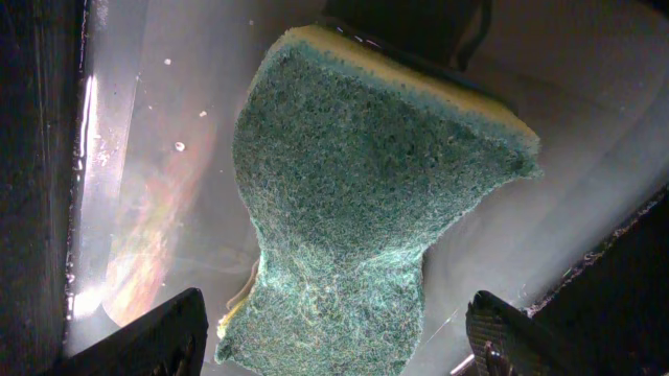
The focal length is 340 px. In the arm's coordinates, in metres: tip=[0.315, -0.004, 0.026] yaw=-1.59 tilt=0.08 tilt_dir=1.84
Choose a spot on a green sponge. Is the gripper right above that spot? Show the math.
Green sponge: at (365, 179)
Spot straight below the gripper: (336, 287)
Error right in the picture ≈ 0.006 m
Error up in the picture ≈ 0.038 m
Picture right, in the arm's axes = (cos(yaw), sin(yaw)) = (cos(-1.59), sin(-1.59)) = (-0.019, -1.000)
Picture up, in the arm's axes = (-sin(yaw), cos(yaw)) = (1.000, -0.019)
Move = error right × picture right + error up × picture up = 0.006 × (-0.019, -1.000) + 0.038 × (1.000, -0.019) = (0.038, -0.007) m
Target = tip + move = (0.315, -0.004) + (0.038, -0.007) = (0.353, -0.011) m
Length of the move = √(0.038² + (-0.007)²) = 0.039 m
Lined up (within 0.02 m)? 0.039 ≥ 0.02, so no
